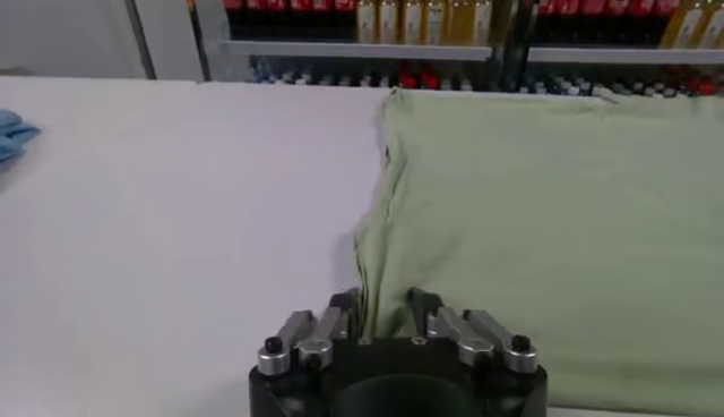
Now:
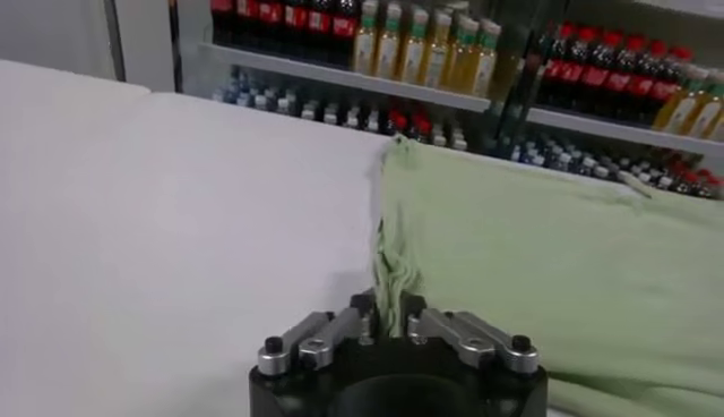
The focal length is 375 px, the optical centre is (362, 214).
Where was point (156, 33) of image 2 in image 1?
[178, 39]
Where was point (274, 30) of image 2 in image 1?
[282, 16]
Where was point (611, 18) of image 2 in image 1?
out of view
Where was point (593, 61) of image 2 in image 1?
out of view
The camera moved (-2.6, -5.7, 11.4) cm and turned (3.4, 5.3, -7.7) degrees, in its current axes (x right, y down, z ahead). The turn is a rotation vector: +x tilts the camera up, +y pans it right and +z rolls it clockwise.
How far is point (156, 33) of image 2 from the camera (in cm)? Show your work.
In image 1: (178, 39)
Lens distortion: small
With the camera's turn undone = (178, 39) rotated by (-3.4, -5.3, 7.7) degrees = (164, 32)
Disparity in x = 164 - 156 = 8 px, too small to triangulate
Depth by eye ≈ 166.9 cm
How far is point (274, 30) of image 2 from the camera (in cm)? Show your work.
In image 1: (282, 16)
Lens distortion: small
With the camera's turn undone = (282, 16) rotated by (-3.4, -5.3, 7.7) degrees = (274, 29)
Disparity in y = 29 - 30 = -1 px, too small to triangulate
Depth by eye ≈ 105.7 cm
